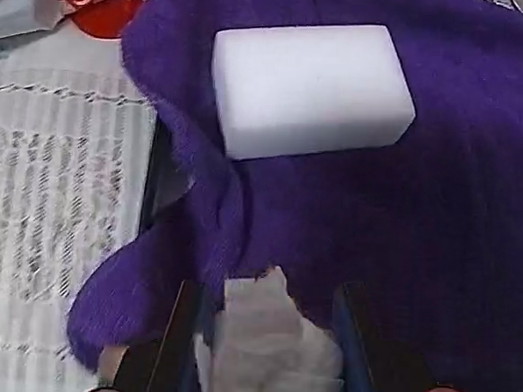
Which side should I shove the purple towel located at column 461, row 200 from, left or right, so it slides out of the frame across the more distant side edge?
A: right B: left
Answer:
A
To group a napkin with the purple towel located at column 461, row 200, which side of the photo, left or right, should it be placed on?
A: left B: right
Answer:
B
